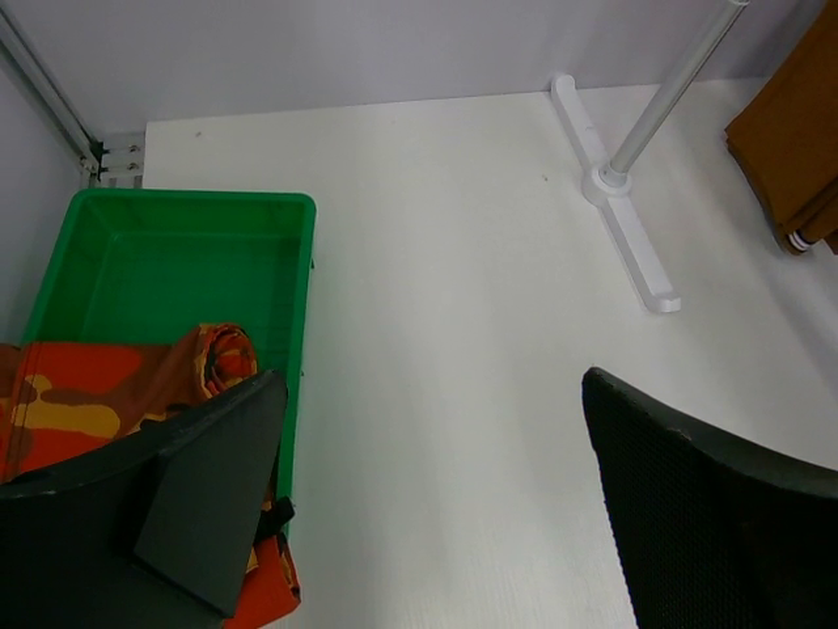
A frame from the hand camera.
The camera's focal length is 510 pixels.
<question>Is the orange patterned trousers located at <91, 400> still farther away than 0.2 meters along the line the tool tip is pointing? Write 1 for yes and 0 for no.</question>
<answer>0</answer>
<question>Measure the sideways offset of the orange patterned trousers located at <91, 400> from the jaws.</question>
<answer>274 millimeters left</answer>
